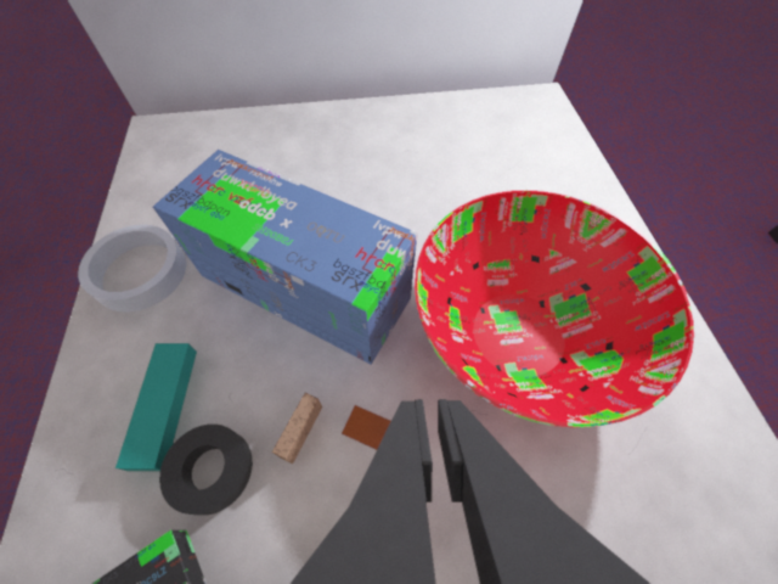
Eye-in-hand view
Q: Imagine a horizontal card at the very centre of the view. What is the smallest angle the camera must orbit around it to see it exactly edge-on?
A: Approximately 59°
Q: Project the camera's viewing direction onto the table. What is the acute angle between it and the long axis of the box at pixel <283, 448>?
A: Approximately 23°
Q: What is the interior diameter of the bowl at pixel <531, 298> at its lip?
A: Approximately 209 millimeters
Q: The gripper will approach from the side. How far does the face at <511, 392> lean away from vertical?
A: Approximately 44°
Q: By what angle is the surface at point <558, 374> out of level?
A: Approximately 40°
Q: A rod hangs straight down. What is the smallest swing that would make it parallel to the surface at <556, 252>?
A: Approximately 40°
